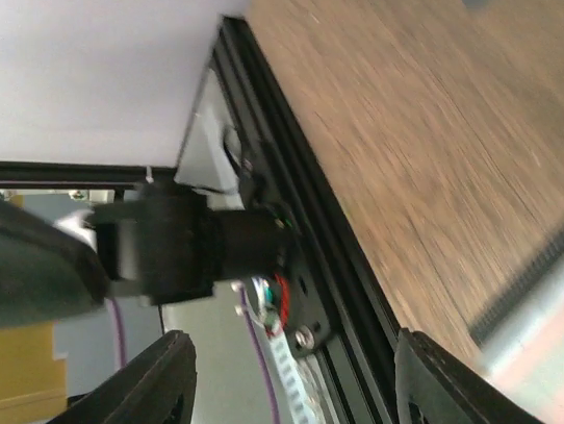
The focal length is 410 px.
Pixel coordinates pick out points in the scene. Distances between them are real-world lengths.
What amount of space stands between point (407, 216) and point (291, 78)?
17.9 cm

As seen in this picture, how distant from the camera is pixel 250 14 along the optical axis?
43.0 cm

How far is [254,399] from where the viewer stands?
0.435m

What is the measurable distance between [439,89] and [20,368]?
136.34 inches

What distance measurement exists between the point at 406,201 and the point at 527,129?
0.080 meters

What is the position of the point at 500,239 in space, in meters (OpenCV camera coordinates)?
(0.104, 0.013, 0.190)

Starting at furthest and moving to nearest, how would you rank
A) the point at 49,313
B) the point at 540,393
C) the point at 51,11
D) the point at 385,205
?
the point at 51,11, the point at 385,205, the point at 540,393, the point at 49,313

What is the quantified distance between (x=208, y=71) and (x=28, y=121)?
0.254 metres

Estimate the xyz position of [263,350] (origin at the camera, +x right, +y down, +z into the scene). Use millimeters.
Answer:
(-18, 138, 407)

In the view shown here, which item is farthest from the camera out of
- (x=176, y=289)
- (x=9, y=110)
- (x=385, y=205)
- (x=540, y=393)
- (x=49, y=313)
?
(x=9, y=110)

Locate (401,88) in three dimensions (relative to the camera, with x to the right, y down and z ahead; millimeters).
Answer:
(72, -75, 244)

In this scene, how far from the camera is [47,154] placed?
606 mm

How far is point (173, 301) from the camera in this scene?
29.0 cm

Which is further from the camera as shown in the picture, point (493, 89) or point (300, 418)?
point (300, 418)

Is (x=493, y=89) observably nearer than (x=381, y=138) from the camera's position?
Yes

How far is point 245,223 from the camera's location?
33.2cm

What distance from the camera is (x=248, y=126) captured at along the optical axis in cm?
43.5

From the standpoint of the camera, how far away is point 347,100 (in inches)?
11.42

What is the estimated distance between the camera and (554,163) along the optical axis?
168 millimetres

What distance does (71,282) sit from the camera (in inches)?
3.12

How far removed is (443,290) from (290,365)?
18.7 cm

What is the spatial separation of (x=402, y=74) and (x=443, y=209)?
0.087m

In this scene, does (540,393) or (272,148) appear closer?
(540,393)
